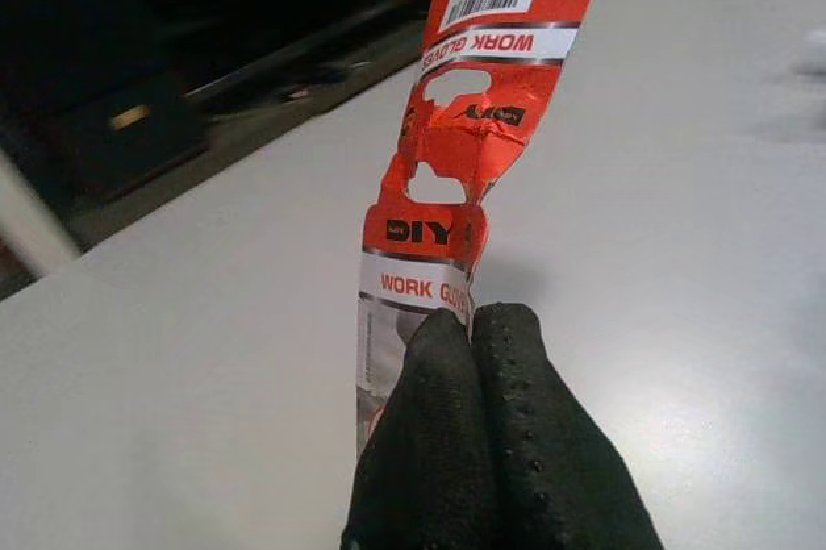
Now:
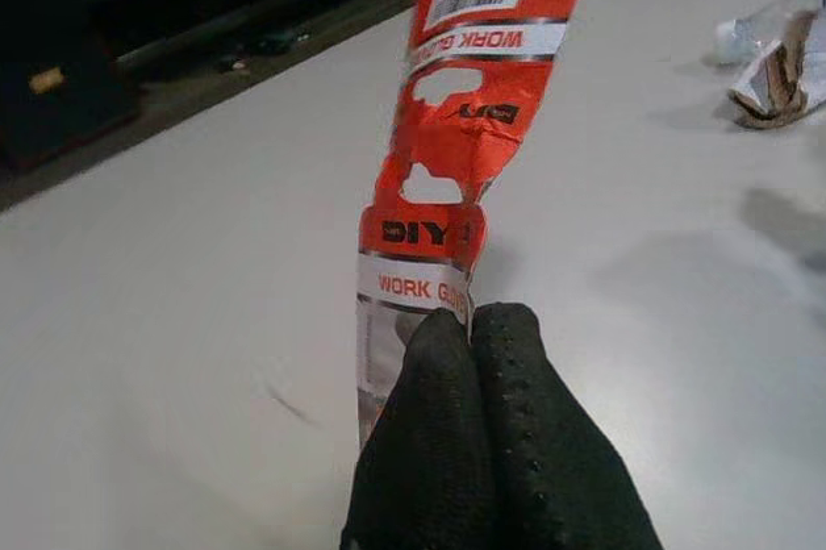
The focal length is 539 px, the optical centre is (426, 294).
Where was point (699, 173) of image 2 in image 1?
[803, 189]
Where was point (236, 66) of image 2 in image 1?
[297, 95]
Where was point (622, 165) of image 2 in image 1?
[716, 183]
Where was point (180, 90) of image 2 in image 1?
[246, 120]
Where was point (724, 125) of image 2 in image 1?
[825, 138]
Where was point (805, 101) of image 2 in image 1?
out of view
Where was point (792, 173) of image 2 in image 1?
out of view
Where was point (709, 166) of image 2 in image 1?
[814, 182]
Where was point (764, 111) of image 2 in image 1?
out of view
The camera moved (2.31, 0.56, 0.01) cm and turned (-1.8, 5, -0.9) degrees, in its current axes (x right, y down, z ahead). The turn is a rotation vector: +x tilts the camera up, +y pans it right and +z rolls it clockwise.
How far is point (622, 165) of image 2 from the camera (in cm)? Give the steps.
Match in image 1: (716, 183)
Lens distortion: small
Corrected for the turn = (716, 183) rotated by (1.8, -5, 0.9) degrees = (661, 174)
Disparity in x = 661 - 622 = 39 px
Pixels from centre = 661 - 426 = 235 px
Depth = (focal length · move right - pixels from centre · move ahead) / disparity = (539 · 2.31 - 235 · 0.01) / 39 = (1245.09 - 2.35) / 39 = 1242.74 / 39 = 31.9 cm
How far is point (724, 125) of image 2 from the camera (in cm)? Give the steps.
Match in image 1: (825, 138)
Lens distortion: small
Corrected for the turn = (825, 138) rotated by (1.8, -5, 0.9) degrees = (762, 135)
Disparity in x = 762 - 724 = 38 px
Pixels from centre = 762 - 426 = 336 px
Depth = (focal length · move right - pixels from centre · move ahead) / disparity = (539 · 2.31 - 336 · 0.01) / 38 = (1245.09 - 3.36) / 38 = 1241.73 / 38 = 32.7 cm
